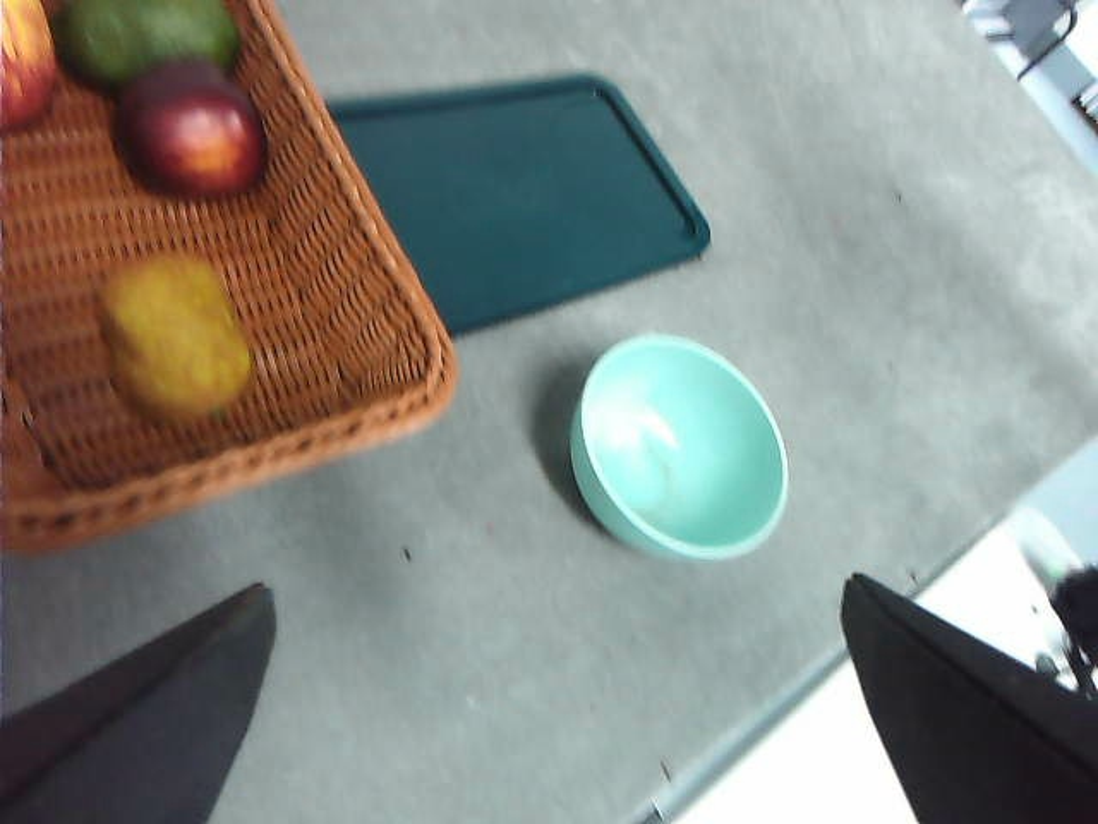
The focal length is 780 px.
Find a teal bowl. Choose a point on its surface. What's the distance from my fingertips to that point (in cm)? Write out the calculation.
Where the fingertips would meet: pixel (568, 600), depth: about 12.3 cm
Teal bowl: pixel (681, 447), depth: about 45.9 cm
Ahead = object depth - fingertip depth = 45.9 - 12.3 = 33.6 cm
Right of the fingertips: about 7.0 cm
Down from the fingertips: about -1.0 cm
Distance = sqrt(ahead^2 + right^2 + down^2) = sqrt(33.6^2 + 7.0^2 + (-1.0)^2) = 34.3 cm
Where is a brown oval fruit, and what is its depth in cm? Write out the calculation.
Location: (177, 335)
Opposite edges: (147, 257), (201, 417)
Size in the image = sqrt((201 - 147)^2 + (417 - 257)^2) = 169 px
Real size: about 6.9 cm
Depth = focal length * real size / size in the image = 780 * 6.9 / 169 = 31.8 cm
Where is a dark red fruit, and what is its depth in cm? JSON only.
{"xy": [191, 131], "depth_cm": 35.0}
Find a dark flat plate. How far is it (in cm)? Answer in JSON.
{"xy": [506, 191], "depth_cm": 49.4}
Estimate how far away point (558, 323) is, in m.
0.469
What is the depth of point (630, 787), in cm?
36.0
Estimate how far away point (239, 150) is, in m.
0.363
